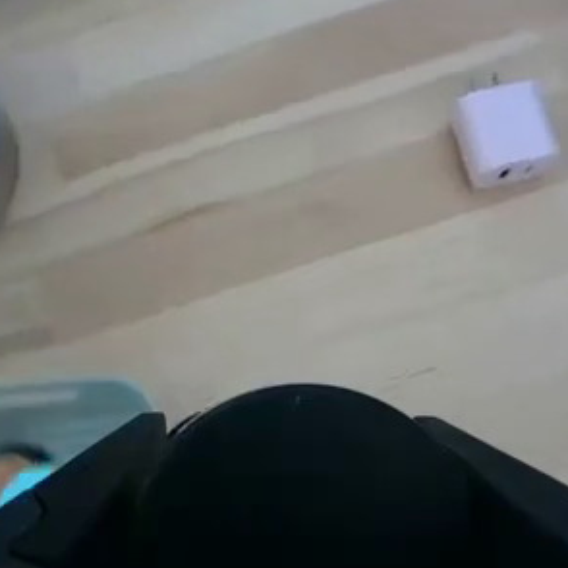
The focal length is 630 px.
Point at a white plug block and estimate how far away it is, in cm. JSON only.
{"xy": [501, 122], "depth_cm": 31.7}
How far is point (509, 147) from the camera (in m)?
0.314
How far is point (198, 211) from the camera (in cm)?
35.3
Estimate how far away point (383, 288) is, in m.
0.332
